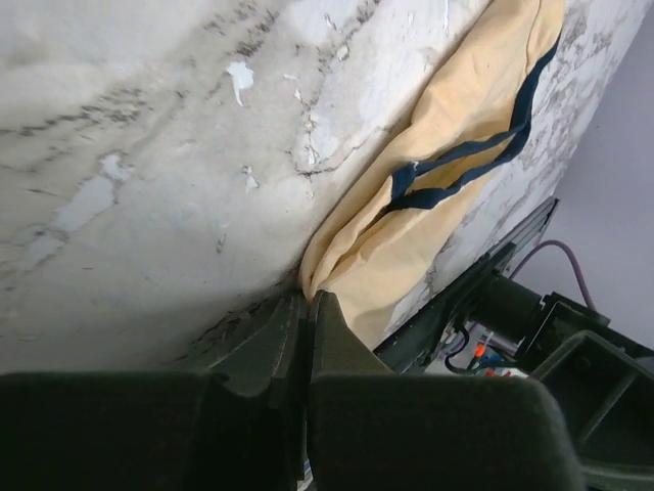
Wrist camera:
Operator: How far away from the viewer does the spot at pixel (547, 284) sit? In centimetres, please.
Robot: It's roughly 70.9 cm from the lens.
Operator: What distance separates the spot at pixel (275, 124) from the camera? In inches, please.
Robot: Somewhere near 4.1 in.
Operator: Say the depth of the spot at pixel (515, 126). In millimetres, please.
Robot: Depth: 208 mm.
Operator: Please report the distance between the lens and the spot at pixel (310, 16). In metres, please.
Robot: 0.095 m.
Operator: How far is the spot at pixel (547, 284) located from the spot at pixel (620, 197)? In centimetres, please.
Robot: They're about 18.8 cm apart.
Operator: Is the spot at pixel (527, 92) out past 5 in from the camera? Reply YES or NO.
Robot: YES
